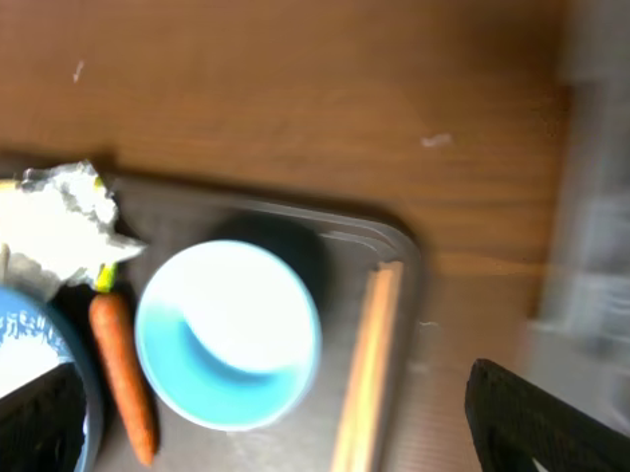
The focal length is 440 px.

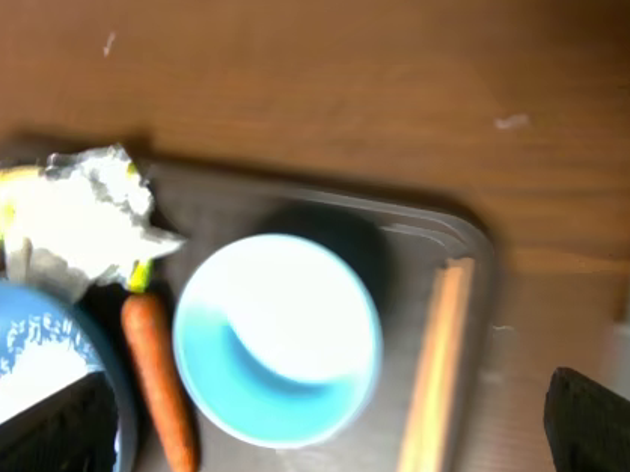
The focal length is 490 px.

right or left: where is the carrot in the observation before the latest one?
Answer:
left
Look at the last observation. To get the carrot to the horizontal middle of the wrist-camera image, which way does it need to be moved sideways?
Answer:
right
